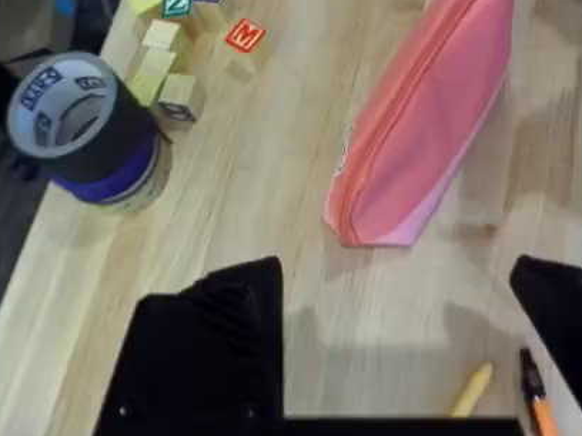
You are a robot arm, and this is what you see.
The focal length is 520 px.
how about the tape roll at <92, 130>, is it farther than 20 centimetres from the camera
yes
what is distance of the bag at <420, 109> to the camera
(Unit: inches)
roughly 13.9 inches
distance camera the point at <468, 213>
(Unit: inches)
roughly 16.2 inches
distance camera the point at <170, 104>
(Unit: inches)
roughly 18.5 inches
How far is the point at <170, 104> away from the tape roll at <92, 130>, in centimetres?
roughly 10.0 centimetres
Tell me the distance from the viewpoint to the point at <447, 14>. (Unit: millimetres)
roughly 372 millimetres
